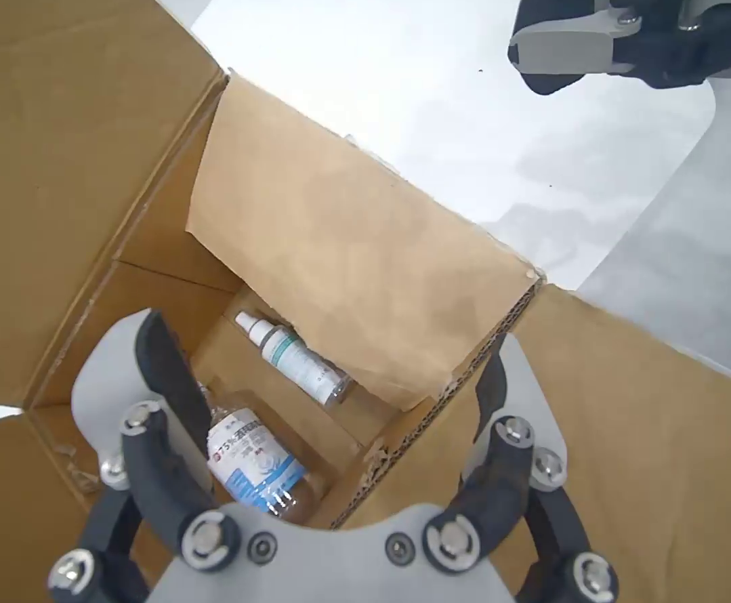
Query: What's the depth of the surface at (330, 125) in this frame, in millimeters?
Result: 375 millimeters
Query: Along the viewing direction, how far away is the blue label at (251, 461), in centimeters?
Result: 27.8 centimeters
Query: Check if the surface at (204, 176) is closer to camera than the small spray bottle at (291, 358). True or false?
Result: true
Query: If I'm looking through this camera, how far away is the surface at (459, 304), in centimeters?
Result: 17.8 centimeters
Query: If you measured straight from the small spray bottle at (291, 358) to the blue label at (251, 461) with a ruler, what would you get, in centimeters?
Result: 10.1 centimeters
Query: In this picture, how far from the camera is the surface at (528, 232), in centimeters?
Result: 32.2 centimeters
